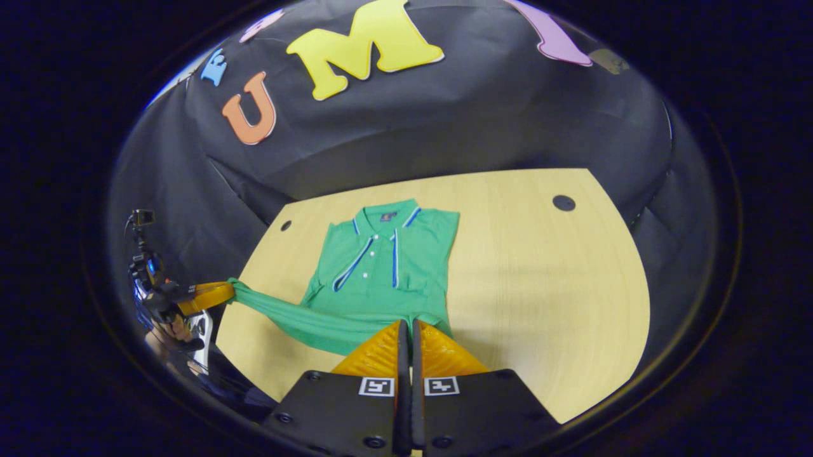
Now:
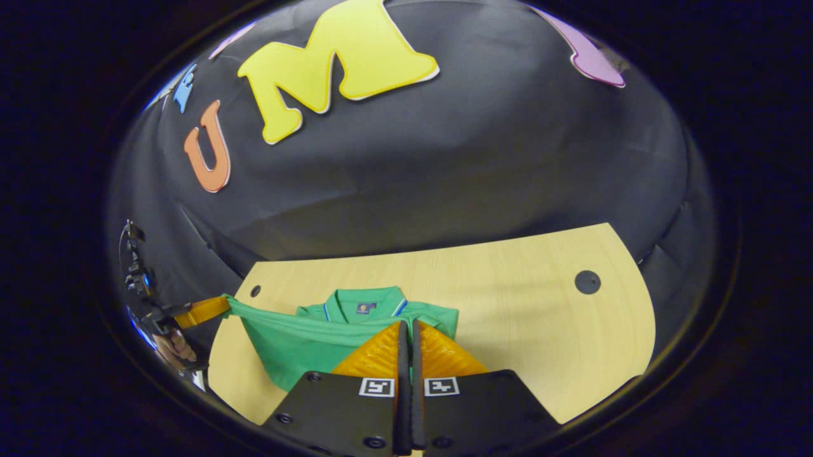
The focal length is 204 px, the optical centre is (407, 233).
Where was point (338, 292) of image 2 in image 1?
[365, 208]
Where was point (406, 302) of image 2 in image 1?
[420, 209]
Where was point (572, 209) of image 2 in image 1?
[549, 150]
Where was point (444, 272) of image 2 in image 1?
[450, 191]
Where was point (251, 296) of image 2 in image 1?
[282, 230]
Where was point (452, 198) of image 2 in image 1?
[455, 136]
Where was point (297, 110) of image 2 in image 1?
[344, 77]
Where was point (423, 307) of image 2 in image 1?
[432, 213]
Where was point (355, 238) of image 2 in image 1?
[380, 169]
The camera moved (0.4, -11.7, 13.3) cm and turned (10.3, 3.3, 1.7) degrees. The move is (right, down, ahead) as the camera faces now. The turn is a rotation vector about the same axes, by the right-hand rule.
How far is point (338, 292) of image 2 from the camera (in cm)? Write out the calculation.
Match in image 1: (365, 208)
Lens distortion: too large to triangulate
Depth by eye ~ 40.6 cm
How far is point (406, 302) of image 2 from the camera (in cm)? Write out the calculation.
Match in image 1: (420, 209)
Lens distortion: too large to triangulate
Depth by eye ~ 34.5 cm
